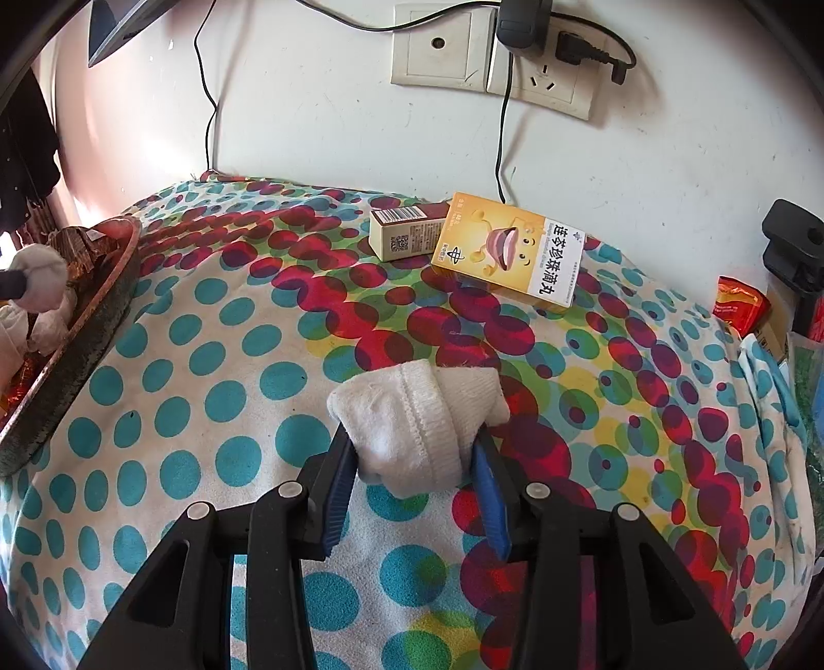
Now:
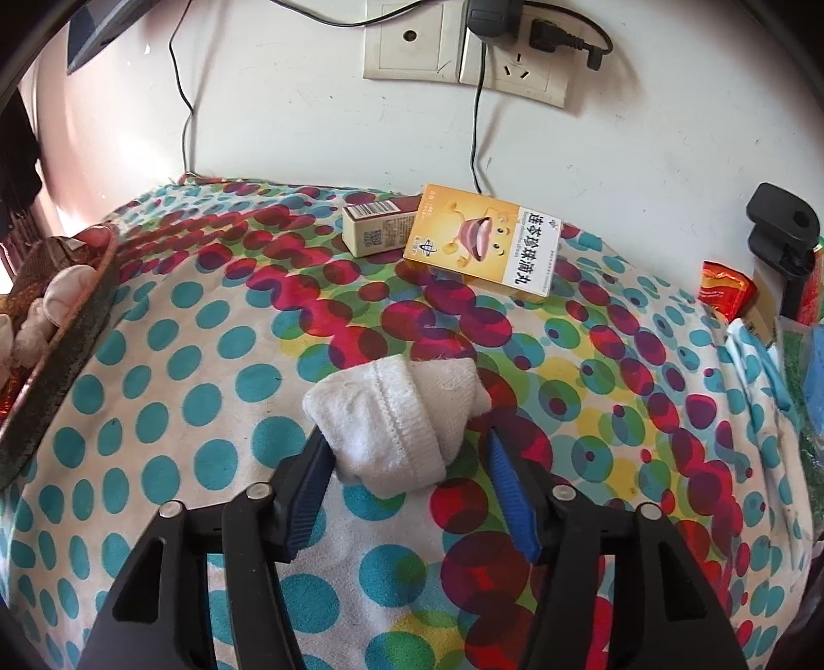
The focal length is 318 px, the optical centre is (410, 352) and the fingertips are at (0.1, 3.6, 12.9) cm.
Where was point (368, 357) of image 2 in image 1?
[394, 360]
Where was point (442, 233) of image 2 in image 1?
[470, 241]
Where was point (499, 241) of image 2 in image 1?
[525, 251]
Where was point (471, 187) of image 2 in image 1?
[496, 196]
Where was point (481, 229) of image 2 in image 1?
[507, 239]
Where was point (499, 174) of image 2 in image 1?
[522, 183]
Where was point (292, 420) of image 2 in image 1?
[317, 419]
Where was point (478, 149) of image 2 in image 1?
[503, 158]
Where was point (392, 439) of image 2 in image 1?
[415, 440]
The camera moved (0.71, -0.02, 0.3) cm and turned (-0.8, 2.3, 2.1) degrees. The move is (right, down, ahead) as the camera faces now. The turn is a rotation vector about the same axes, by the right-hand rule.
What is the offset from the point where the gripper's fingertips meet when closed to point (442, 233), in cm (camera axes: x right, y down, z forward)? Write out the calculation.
Match in image 1: (470, 241)
Lens distortion: too large to triangulate
Depth by eye ≈ 18.0 cm
Right of the camera ≈ 1.9 cm
Down from the camera ≈ -7.1 cm
From the fingertips = (right, down, depth) - fingertips = (1.9, -7.1, 18.0) - (0.1, 3.6, 12.9) = (1.8, -10.7, 5.1) cm
Between the fingers? no
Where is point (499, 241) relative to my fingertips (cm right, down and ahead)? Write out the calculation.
Match in image 1: (525, 251)
Lens distortion: small
With the camera's turn undone = (525, 251) rotated by (0.8, -2.3, -2.1) degrees = (507, 244)
Shift in x = 507 - 499 = 8 px, too small to triangulate
Depth by eye ≈ 17.4 cm
Right of the camera ≈ 5.2 cm
Down from the camera ≈ -6.5 cm
From the fingertips = (right, down, depth) - fingertips = (5.2, -6.5, 17.4) - (0.1, 3.6, 12.9) = (5.1, -10.1, 4.5) cm
Between the fingers? no
